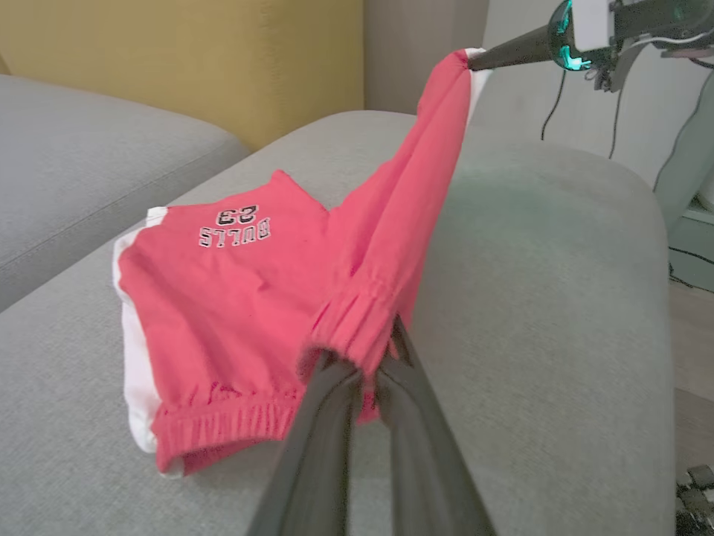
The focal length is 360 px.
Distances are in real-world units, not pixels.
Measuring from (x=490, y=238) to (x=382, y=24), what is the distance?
0.672 meters

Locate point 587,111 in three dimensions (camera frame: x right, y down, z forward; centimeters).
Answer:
(54.0, -36.8, 83.7)

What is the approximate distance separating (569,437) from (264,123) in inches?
26.84

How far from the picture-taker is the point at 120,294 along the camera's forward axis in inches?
10.09

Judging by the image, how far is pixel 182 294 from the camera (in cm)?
26.0

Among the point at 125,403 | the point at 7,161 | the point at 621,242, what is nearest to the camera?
the point at 125,403

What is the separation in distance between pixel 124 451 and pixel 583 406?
26.8cm

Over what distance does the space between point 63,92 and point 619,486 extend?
111.5 centimetres

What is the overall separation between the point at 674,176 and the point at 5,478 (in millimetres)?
904

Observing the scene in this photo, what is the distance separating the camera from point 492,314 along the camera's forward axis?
259 mm

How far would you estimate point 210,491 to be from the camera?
6.97 inches

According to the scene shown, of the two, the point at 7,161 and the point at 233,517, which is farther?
the point at 7,161

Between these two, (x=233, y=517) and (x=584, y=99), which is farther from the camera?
(x=584, y=99)

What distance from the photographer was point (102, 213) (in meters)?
0.478

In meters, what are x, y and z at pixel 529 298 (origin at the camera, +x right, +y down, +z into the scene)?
(0.132, 0.024, 0.272)

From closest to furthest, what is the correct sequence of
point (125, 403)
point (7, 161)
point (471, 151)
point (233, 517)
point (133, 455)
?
point (233, 517) → point (133, 455) → point (125, 403) → point (471, 151) → point (7, 161)

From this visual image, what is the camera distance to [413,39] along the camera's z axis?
0.768 meters

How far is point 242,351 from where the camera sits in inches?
8.61

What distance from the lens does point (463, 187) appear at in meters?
0.381

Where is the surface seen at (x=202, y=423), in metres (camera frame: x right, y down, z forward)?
(-0.076, 0.077, 0.176)

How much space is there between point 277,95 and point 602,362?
0.645 meters

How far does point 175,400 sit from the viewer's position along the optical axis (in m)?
0.187

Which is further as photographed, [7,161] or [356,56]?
[356,56]
